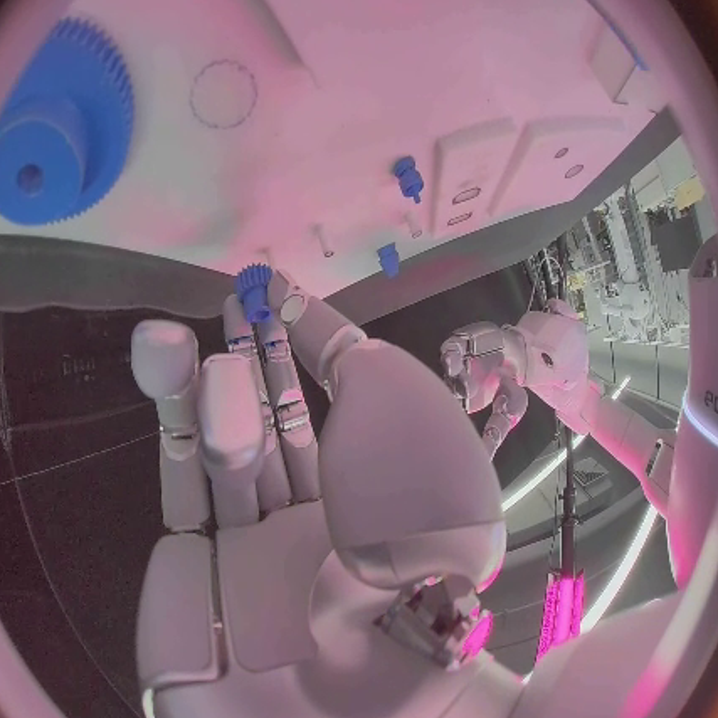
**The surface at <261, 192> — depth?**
10.2 centimetres

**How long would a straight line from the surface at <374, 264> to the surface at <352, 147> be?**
17.5 centimetres

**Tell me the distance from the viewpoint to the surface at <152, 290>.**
13.0 centimetres

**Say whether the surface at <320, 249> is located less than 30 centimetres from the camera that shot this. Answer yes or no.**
Yes

